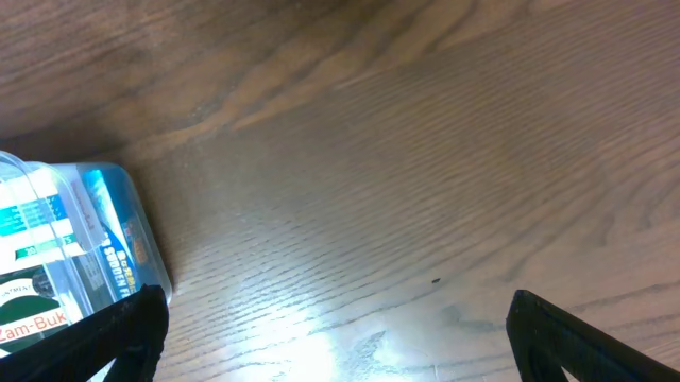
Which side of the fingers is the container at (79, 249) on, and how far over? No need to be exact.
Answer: 15 cm to the left
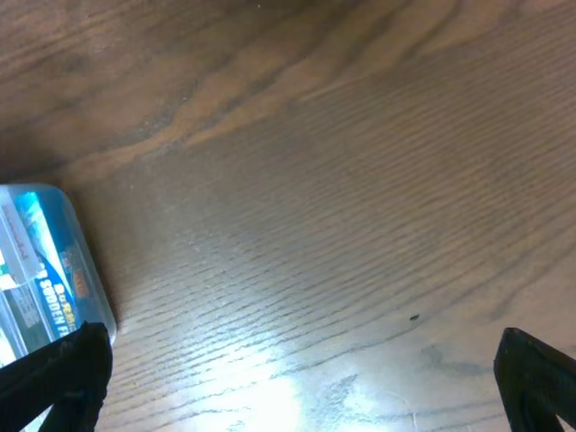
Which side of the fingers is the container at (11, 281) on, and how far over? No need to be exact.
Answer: 15 cm to the left
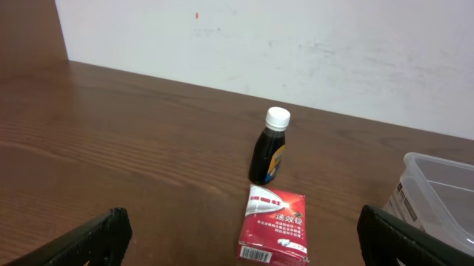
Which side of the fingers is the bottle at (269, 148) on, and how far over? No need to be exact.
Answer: 4 cm to the right
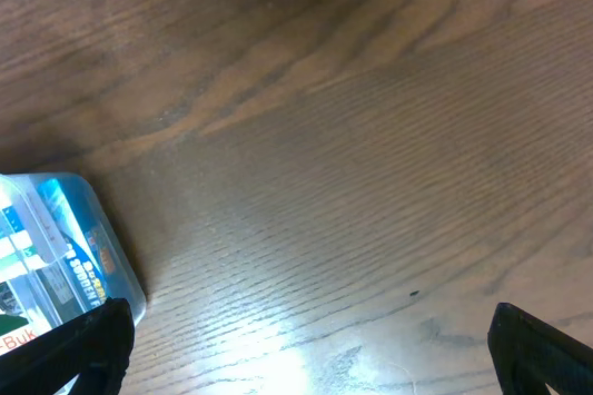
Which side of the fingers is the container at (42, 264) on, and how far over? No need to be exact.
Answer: 15 cm to the left
